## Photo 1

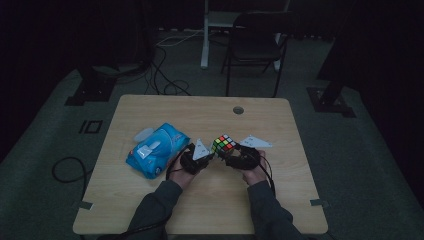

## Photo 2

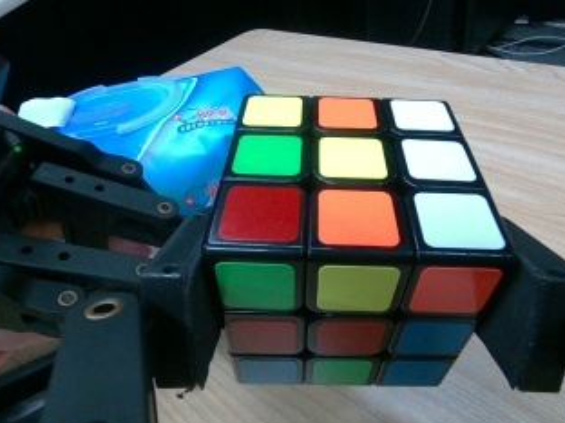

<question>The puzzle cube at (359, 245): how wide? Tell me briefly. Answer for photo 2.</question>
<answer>57mm wide.</answer>
